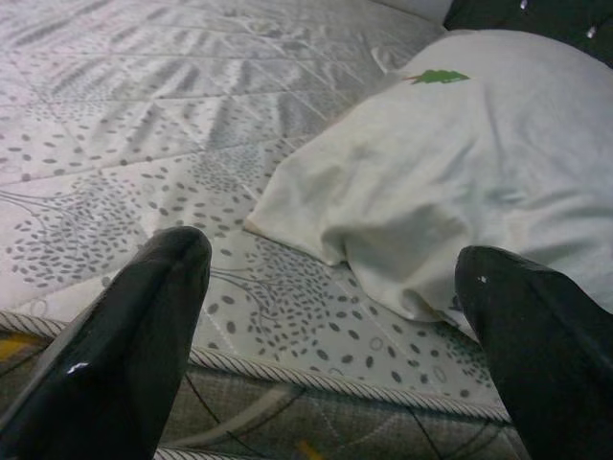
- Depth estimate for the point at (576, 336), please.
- 6.2 centimeters
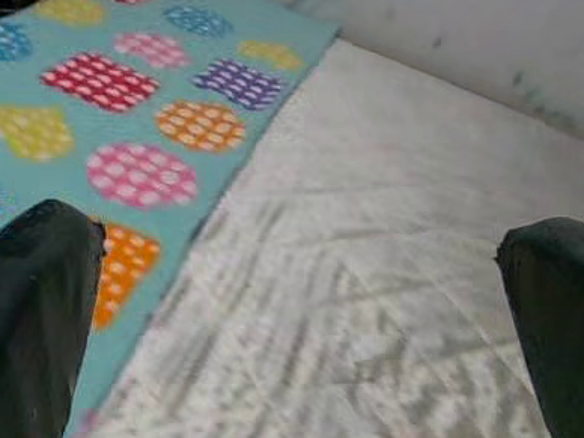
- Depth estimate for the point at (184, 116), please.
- 81.0 centimeters
